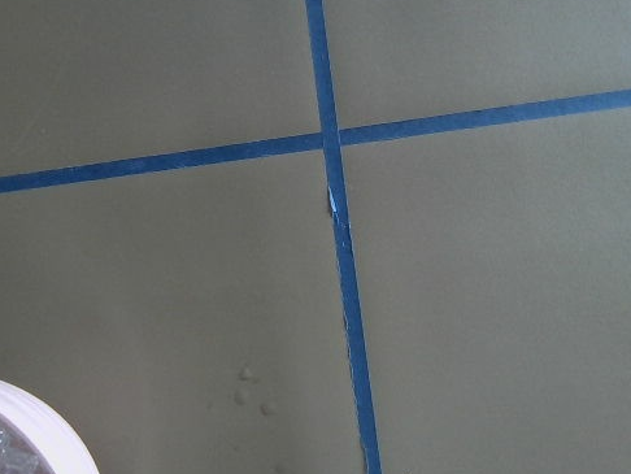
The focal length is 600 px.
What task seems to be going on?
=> Unclear; perhaps tabletop handling on a taped-off work area.
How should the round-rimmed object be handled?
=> Grip it gently by the rim and keep it level so that whatever is inside doesn't spill.
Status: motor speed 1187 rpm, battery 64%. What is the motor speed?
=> 1187 rpm
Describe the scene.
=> A plain grey surface is divided by two strips of blue tape that cross each other. Part of a pale, round-rimmed object with something shiny inside shows at the bottom left. There are a few small bumps or droplets on the surface near the bottom.
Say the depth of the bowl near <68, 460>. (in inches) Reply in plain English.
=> It's about 11.3 in away.
